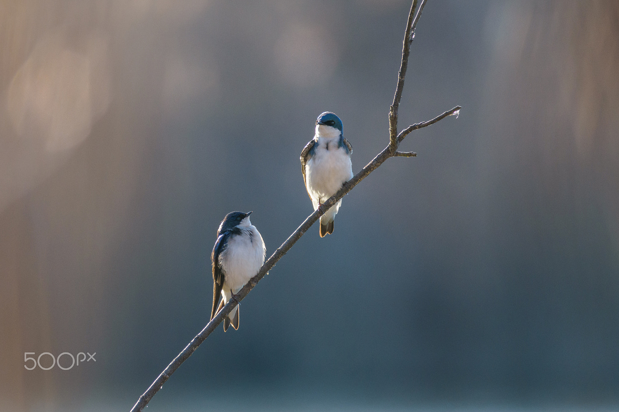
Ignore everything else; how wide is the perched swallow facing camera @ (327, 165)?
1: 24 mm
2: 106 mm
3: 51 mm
3
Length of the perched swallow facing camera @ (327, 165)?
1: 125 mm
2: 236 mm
1
